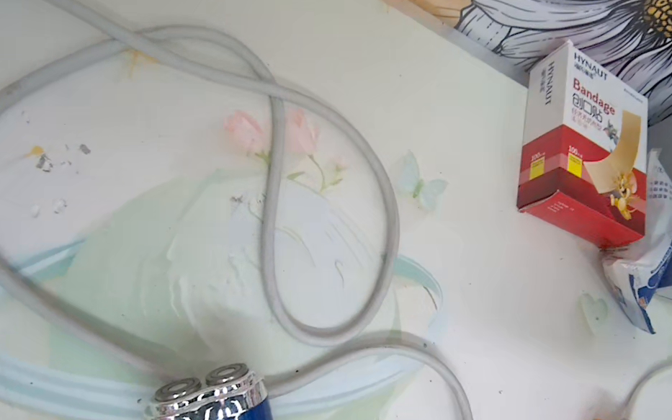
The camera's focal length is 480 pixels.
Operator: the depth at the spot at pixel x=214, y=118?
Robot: 12.5 inches.
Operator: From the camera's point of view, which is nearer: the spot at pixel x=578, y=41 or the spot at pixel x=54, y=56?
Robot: The spot at pixel x=54, y=56.
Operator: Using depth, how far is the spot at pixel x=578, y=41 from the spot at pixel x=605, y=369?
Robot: 10.7 inches.
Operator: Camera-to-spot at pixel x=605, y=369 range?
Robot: 15.1 inches.
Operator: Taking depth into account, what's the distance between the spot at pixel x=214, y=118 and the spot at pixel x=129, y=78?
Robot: 1.9 inches.
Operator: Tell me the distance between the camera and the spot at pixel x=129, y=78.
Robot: 12.0 inches.
